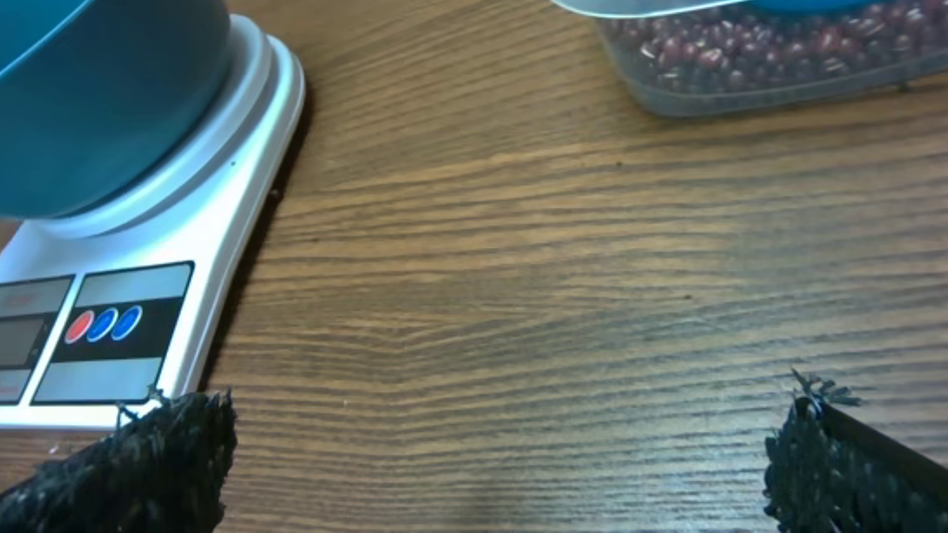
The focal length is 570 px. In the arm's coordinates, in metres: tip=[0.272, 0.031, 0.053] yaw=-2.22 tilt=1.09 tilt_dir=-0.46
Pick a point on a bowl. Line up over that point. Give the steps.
Bowl: pixel (96, 19)
Where the gripper would land: (594, 495)
Offset right in the picture: about -0.142 m
Offset up in the picture: about 0.139 m
Picture right, in the arm's axes = (cos(yaw), sin(yaw)) = (cos(-2.22), sin(-2.22)) = (-0.605, -0.797)
Picture up, in the arm's axes = (-sin(yaw), cos(yaw)) = (0.797, -0.605)
Move = offset right * picture right + offset up * picture up = -0.142 * (-0.605, -0.797) + 0.139 * (0.797, -0.605) = (0.197, 0.029) m
New position = tip + move = (0.272, 0.031) + (0.197, 0.029) = (0.469, 0.060) m
Distance to move = sqrt(0.197^2 + 0.029^2) = 0.199 m
Lined up already (within 0.02 m)? 0.199 >= 0.02, so no
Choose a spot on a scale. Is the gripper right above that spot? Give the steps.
Scale: pixel (92, 309)
Where the gripper would land: (594, 495)
Offset right in the picture: about -0.204 m
Offset up in the picture: about 0.077 m
Picture right, in the arm's axes = (cos(yaw), sin(yaw)) = (cos(-2.22), sin(-2.22)) = (-0.605, -0.797)
Picture up, in the arm's axes = (-sin(yaw), cos(yaw)) = (0.797, -0.605)
Move = offset right * picture right + offset up * picture up = -0.204 * (-0.605, -0.797) + 0.077 * (0.797, -0.605) = (0.185, 0.116) m
New position = tip + move = (0.272, 0.031) + (0.185, 0.116) = (0.457, 0.147) m
Distance to move = sqrt(0.185^2 + 0.116^2) = 0.218 m
Lined up (within 0.02 m)? 0.218 >= 0.02, so no
